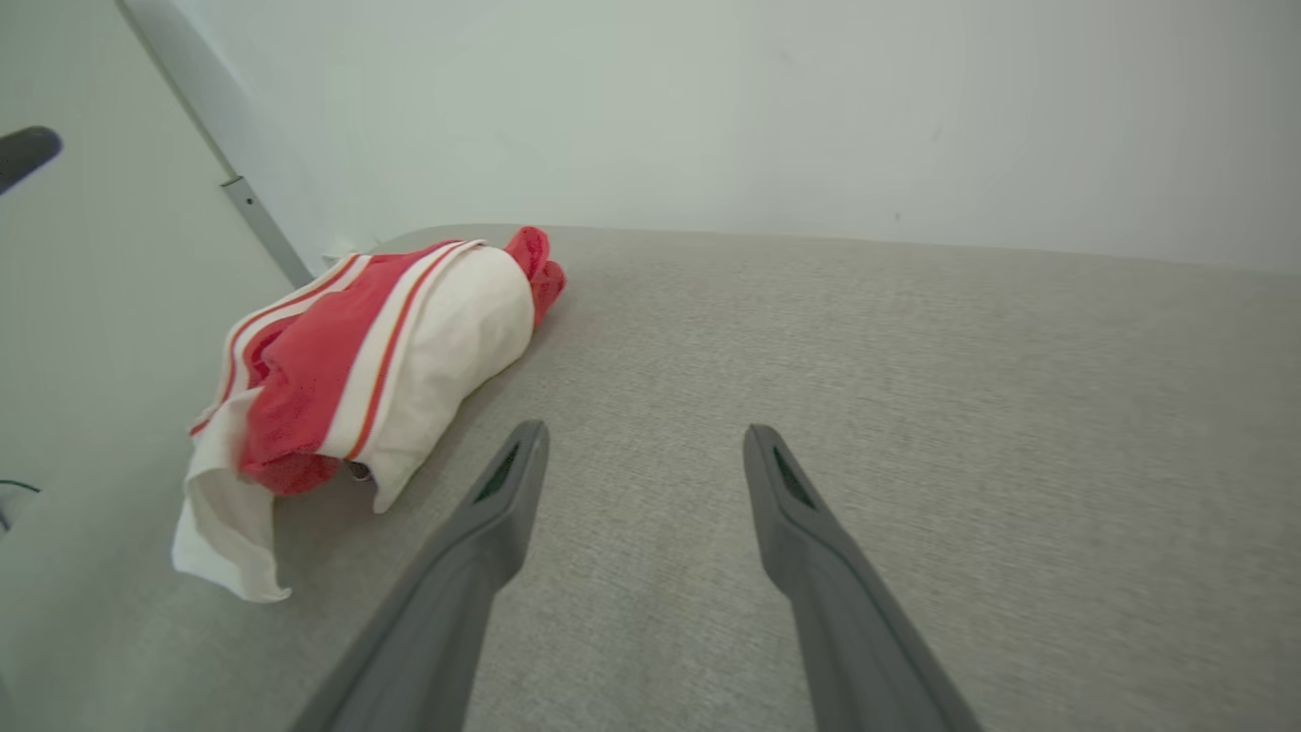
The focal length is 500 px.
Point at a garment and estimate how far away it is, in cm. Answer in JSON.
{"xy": [376, 357], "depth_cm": 21.1}
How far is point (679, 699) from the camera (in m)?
0.155
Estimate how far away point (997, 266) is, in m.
0.294
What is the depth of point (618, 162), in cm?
68.1
